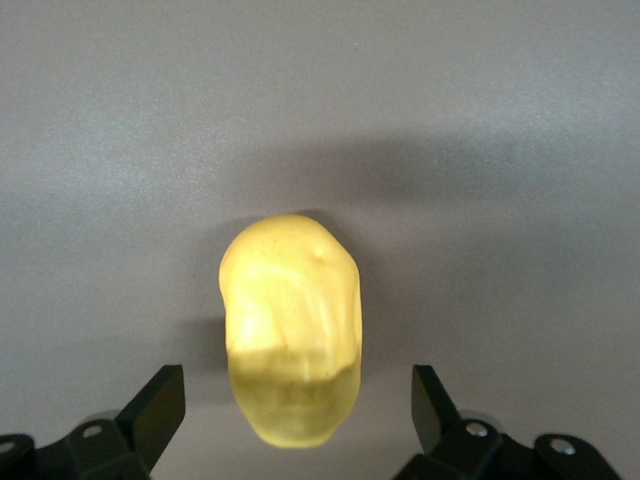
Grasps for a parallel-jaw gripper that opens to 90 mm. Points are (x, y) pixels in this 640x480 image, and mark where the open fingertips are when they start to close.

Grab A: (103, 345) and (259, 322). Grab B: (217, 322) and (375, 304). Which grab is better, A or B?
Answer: B

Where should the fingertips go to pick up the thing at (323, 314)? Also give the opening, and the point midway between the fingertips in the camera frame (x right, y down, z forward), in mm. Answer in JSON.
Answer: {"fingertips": [[207, 317], [383, 308]], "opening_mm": 74, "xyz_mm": [-11, 29, 162]}

